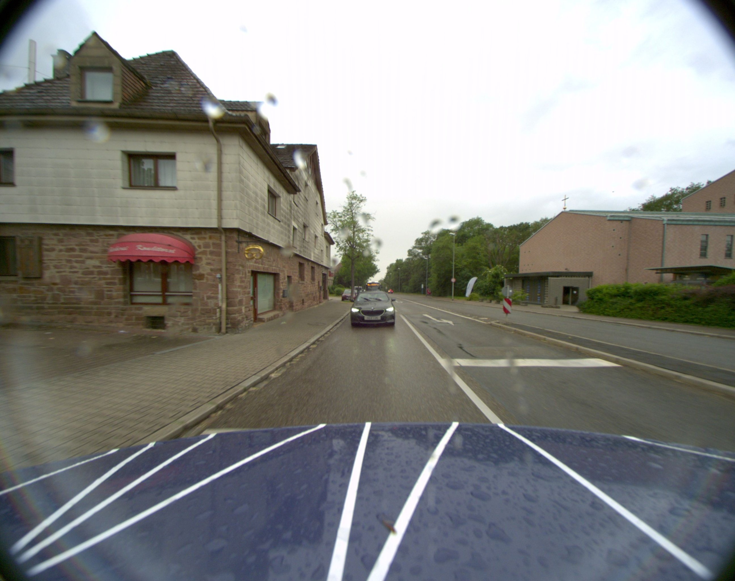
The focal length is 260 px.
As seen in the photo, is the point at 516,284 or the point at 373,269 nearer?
the point at 516,284

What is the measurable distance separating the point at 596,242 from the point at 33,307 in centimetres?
4196

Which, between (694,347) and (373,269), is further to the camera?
(373,269)

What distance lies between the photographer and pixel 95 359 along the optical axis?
18.0ft

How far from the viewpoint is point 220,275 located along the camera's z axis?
25.5 feet

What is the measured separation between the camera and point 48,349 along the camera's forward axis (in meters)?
5.87

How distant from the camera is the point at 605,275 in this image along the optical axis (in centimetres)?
2786

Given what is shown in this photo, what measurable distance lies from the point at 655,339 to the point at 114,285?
18.4 m

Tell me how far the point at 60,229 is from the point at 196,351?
20.0ft

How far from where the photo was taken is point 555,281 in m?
29.0

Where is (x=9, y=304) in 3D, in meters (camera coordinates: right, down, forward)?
(-10.93, 0.35, 7.84)

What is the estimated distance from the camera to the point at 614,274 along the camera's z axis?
27.8 meters

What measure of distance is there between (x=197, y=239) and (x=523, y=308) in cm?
2515

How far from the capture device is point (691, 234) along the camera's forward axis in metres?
24.8

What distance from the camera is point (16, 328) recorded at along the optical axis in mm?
7537

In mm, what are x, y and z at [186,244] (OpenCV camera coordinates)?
(-5531, -1468, 7809)

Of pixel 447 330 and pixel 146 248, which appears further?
pixel 447 330

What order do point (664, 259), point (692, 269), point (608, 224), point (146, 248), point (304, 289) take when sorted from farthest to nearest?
point (608, 224), point (664, 259), point (692, 269), point (304, 289), point (146, 248)

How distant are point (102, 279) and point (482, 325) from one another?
1375 centimetres

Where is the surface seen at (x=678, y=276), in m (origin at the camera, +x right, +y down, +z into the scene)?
(28.25, -1.51, 23.51)

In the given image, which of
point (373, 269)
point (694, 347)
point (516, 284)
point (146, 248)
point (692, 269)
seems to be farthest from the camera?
point (373, 269)

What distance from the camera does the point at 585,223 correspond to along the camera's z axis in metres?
30.5

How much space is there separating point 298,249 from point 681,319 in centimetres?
1978
